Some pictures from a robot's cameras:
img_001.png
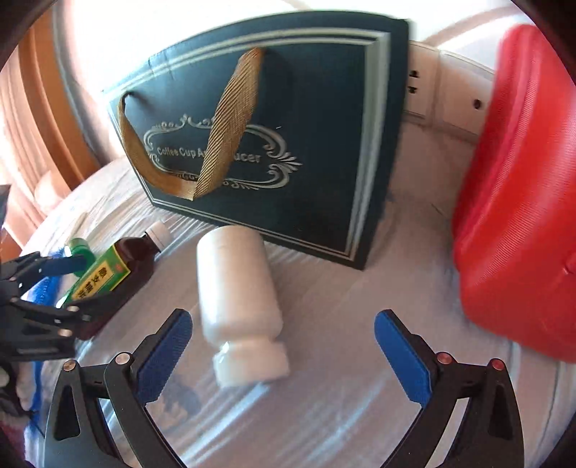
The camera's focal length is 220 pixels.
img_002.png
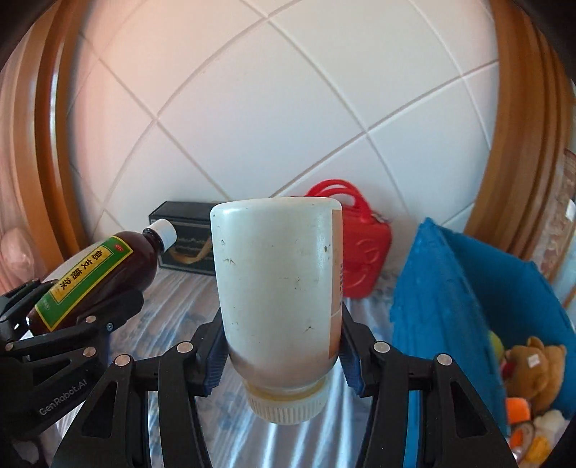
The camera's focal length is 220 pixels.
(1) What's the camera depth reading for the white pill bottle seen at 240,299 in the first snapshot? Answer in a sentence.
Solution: The z-distance from the camera to the white pill bottle seen at 240,299 in the first snapshot is 11.6 centimetres.
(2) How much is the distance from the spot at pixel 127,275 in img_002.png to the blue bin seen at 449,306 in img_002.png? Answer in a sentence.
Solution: The segment joining the spot at pixel 127,275 in img_002.png and the blue bin seen at 449,306 in img_002.png has a length of 33.6 centimetres.
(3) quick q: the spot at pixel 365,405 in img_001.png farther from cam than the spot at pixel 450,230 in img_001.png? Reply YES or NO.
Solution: NO
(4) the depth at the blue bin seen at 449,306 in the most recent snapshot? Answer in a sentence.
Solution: Looking through the camera, the blue bin seen at 449,306 in the most recent snapshot is about 21.8 centimetres away.
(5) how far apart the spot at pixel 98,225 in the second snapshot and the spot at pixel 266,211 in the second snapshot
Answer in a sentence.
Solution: The spot at pixel 266,211 in the second snapshot lies at a distance from the spot at pixel 98,225 in the second snapshot of about 94.7 centimetres.
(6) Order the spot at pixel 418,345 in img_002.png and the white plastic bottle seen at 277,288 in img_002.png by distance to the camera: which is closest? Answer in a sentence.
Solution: Between the spot at pixel 418,345 in img_002.png and the white plastic bottle seen at 277,288 in img_002.png, the one more in the foreground is the white plastic bottle seen at 277,288 in img_002.png.
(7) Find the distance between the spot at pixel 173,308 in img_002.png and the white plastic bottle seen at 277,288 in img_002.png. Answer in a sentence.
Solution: The actual distance between the spot at pixel 173,308 in img_002.png and the white plastic bottle seen at 277,288 in img_002.png is close to 51.2 centimetres.
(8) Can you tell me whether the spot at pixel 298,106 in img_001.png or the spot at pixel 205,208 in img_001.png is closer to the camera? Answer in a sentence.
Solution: Between the spot at pixel 298,106 in img_001.png and the spot at pixel 205,208 in img_001.png, the one more in the foreground is the spot at pixel 298,106 in img_001.png.
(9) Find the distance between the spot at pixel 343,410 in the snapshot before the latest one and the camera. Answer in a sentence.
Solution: The spot at pixel 343,410 in the snapshot before the latest one sits 10.4 centimetres from the camera.
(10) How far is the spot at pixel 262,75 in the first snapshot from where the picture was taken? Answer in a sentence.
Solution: The camera's distance to the spot at pixel 262,75 in the first snapshot comes out to 8.5 centimetres.
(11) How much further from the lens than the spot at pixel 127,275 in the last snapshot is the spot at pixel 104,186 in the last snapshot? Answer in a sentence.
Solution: Measured from the camera, the spot at pixel 104,186 in the last snapshot sits behind the spot at pixel 127,275 in the last snapshot by 45.4 centimetres.
